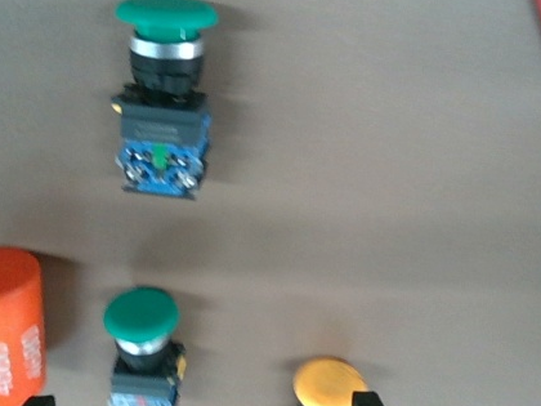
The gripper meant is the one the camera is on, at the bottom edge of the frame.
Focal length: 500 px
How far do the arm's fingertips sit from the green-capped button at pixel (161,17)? 14.0cm.
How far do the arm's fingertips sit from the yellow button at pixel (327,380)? 12.5cm.
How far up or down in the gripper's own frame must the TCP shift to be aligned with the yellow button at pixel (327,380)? Down: 3.7cm.
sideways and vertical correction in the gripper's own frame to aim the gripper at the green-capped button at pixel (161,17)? Left: 1.9cm, up: 13.4cm.
